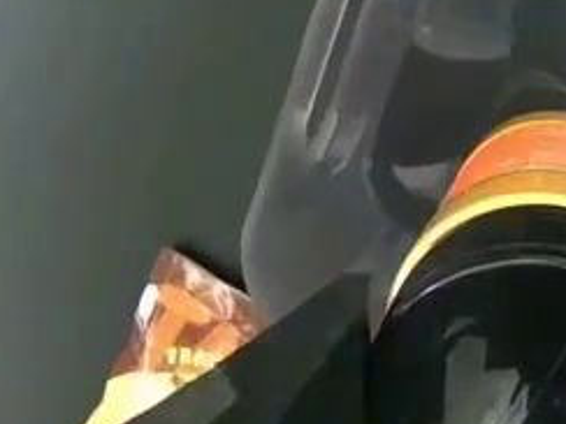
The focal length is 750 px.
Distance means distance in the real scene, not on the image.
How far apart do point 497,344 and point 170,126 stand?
183mm

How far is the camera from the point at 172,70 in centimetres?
25.0

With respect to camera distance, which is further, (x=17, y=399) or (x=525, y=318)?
(x=17, y=399)

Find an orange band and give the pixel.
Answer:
[553, 156]

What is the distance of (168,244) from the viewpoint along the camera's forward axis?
267 mm

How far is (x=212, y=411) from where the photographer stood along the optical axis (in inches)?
2.76

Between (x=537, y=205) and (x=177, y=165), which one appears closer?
(x=537, y=205)

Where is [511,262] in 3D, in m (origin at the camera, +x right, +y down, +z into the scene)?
(0.027, 0.006, 0.085)

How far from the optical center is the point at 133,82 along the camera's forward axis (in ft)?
0.84

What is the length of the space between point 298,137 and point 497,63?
83 mm

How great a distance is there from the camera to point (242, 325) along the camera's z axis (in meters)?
0.26

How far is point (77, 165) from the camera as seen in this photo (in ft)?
0.88

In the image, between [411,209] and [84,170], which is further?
[84,170]

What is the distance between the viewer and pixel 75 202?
0.27 meters

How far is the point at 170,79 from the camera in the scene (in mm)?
251

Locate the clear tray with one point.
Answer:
(411,8)

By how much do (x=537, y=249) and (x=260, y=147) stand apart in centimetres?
16.8

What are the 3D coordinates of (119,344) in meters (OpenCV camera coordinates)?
(-0.054, 0.045, 0.282)

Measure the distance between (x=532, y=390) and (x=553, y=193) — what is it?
0.03m
